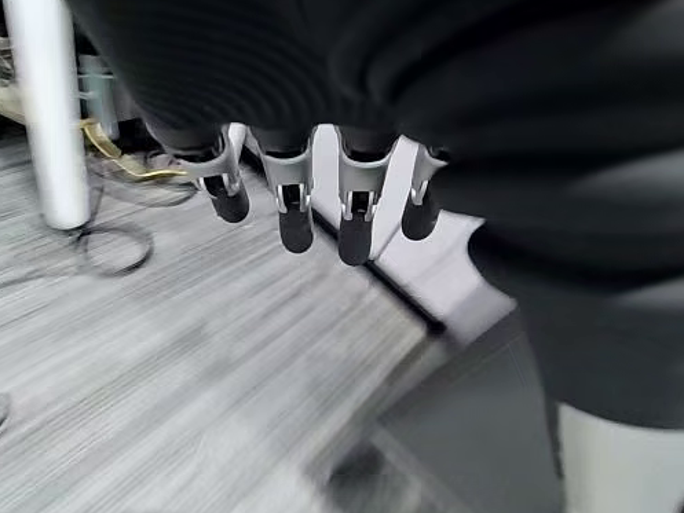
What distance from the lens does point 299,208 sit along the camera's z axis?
167 mm

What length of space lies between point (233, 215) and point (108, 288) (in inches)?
25.05

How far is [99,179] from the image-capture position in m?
0.841

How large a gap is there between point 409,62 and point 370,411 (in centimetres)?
74.2

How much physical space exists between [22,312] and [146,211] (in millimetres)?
285

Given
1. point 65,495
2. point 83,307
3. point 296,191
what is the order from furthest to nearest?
point 83,307 > point 65,495 > point 296,191

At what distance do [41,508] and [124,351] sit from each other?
8.90 inches

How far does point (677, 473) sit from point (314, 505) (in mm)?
630

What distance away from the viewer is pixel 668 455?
0.224 ft

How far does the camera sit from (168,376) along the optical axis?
64.6 centimetres

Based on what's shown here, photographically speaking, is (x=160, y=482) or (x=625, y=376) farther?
(x=160, y=482)

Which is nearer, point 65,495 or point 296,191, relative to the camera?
point 296,191

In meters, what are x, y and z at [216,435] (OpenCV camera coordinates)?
(-0.186, 0.265, 0.612)

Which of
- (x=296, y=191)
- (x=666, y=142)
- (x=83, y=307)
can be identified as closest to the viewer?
(x=666, y=142)

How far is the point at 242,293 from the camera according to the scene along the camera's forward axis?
0.797 metres

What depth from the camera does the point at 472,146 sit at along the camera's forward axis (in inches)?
2.55

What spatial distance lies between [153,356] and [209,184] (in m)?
0.592

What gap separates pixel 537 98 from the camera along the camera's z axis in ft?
0.173

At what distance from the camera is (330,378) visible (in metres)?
0.751

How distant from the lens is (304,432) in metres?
0.664

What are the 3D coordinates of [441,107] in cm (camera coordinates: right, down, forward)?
(1.4, -2.1, 6.4)

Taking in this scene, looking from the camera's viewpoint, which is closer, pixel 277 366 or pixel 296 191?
pixel 296 191

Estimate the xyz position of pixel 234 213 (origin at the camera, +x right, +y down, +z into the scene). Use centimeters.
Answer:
(-4.4, -1.7, 17.6)
